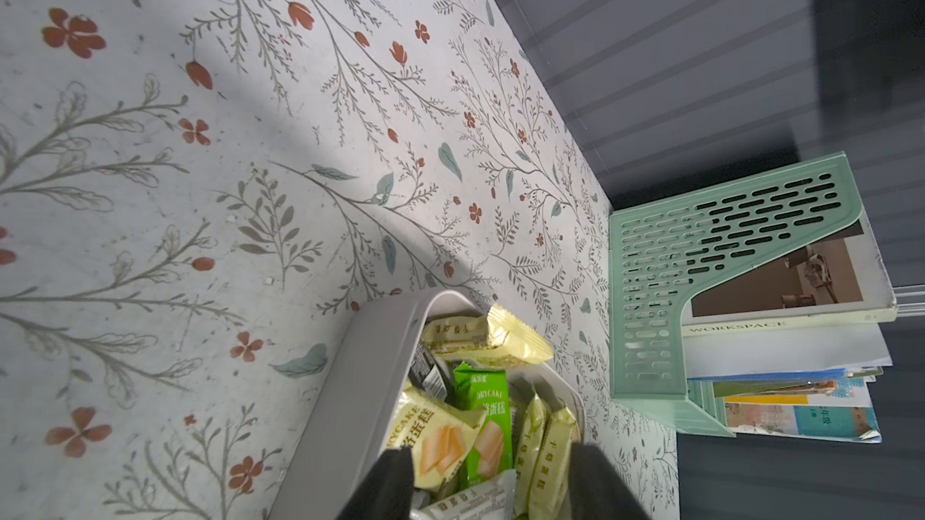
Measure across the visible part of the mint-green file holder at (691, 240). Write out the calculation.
True span: about 31.9 cm
Edges: (625, 405), (760, 174)
Span in pixels = sqrt((760 - 625)^2 + (405 - 174)^2) = 268 px
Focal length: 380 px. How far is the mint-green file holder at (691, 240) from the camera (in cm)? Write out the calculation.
Depth = focal length * true span / span in pixels = 380 * 31.9 / 268 = 45.2 cm
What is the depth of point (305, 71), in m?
0.217
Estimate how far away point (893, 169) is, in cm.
49.4
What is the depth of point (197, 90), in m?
0.172
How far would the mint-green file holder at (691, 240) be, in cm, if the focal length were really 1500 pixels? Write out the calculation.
Depth = focal length * true span / span in pixels = 1500 * 31.9 / 268 = 178.5 cm
